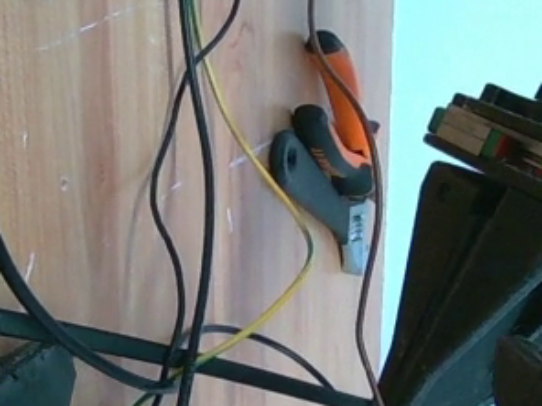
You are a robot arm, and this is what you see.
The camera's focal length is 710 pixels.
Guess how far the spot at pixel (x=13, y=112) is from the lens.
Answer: It's roughly 0.145 meters from the lens.
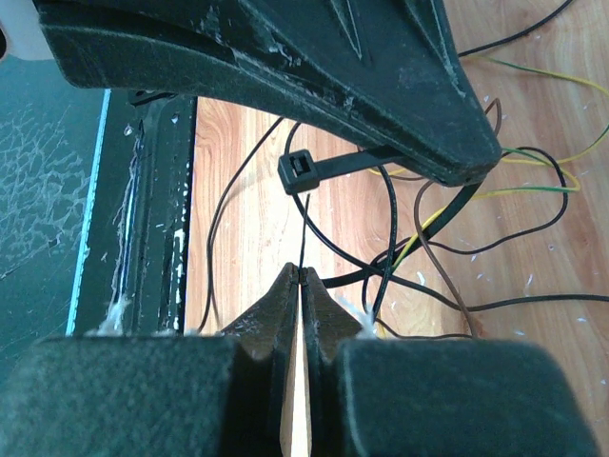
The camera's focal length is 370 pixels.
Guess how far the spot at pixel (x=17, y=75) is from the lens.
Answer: It's roughly 0.517 meters from the lens.
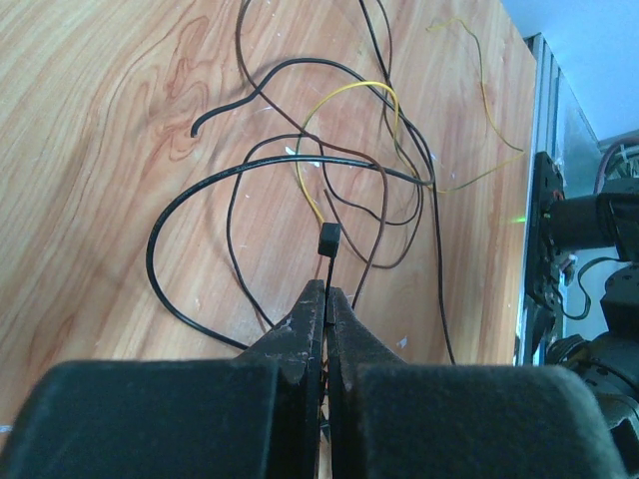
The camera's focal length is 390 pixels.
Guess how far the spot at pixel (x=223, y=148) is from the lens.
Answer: It's roughly 0.200 meters from the lens.
